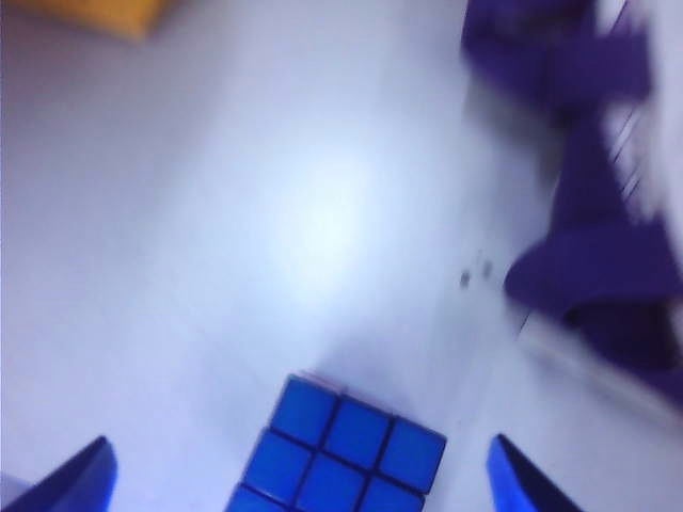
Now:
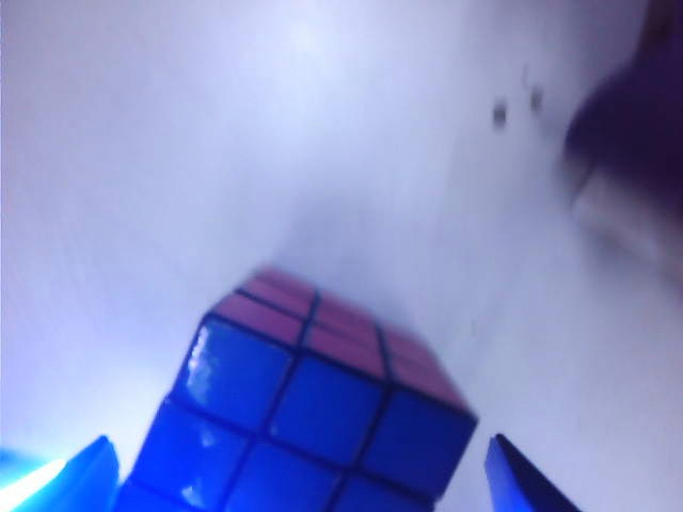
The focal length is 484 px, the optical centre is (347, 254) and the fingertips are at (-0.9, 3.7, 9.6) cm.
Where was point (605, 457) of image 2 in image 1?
out of view
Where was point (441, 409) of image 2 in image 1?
[424, 433]
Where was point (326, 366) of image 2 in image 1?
[356, 405]
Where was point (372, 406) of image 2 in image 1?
[382, 431]
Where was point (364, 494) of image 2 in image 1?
[381, 489]
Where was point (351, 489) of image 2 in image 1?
[373, 485]
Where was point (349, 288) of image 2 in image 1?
[370, 386]
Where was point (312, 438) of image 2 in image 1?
[348, 451]
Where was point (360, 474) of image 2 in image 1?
[378, 475]
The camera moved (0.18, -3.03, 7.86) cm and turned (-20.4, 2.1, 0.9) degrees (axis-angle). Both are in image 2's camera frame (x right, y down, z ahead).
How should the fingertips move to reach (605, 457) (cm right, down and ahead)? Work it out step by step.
Match in image 1: out of view, so can't triangulate
Estimated depth ≈ 15.3 cm
Right of the camera = (x − centre x) × depth / focal length = (605 − 347) × 15.3 / 484 = 8.2 cm
Down from the camera = (y − centre y) × depth / focal length = (457 − 254) × 15.3 / 484 = 6.4 cm
From the fingertips = (right, down, depth) − fingertips = (8.2, 6.4, 15.3) − (-0.9, 3.7, 9.6) = (9.1, 2.7, 5.7) cm
Would closing now pinch that exact spot? no
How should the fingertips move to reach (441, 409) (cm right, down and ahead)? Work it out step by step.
Match in image 1: (424, 433)
Lens distortion: small
Corrected for the turn = (424, 433) rotated by (20.4, -2.1, -0.9) degrees = (403, 252)
Shift in y = 252 − 409 = -157 px
Pixels from centre = 252 − 254 = -2 px
Depth = (focal length × move down − pixels from centre × move ahead) / shift = (484 × (-3.03) − (-2) × 7.86) / (-157) = (-1466.52 − (-15.72)) / (-157) = -1450.8 / (-157) = 9.2 cm
Right of the camera = (x − centre x) × depth / focal length = (441 − 347) × 9.2 / 484 = 1.8 cm
Down from the camera = (y − centre y) × depth / focal length = (409 − 254) × 9.2 / 484 = 2.9 cm
From the fingertips = (right, down, depth) − fingertips = (1.8, 2.9, 9.2) − (-0.9, 3.7, 9.6) = (2.7, -0.8, -0.4) cm
Would closing now pinch that exact spot? maybe
